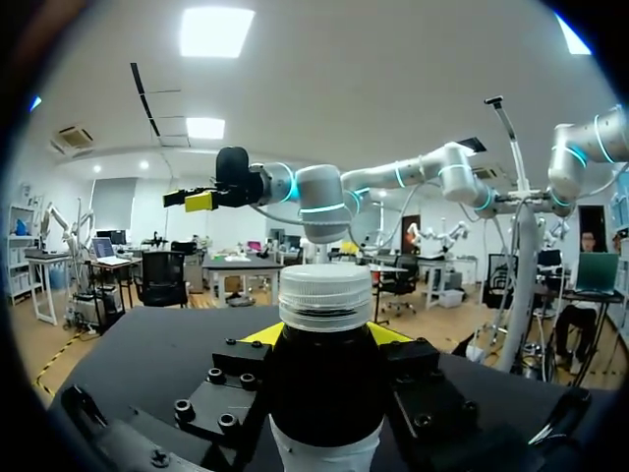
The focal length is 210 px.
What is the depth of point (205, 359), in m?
0.283
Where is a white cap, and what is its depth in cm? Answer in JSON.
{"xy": [324, 297], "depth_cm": 8.5}
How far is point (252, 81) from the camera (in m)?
1.242
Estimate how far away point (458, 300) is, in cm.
320.7
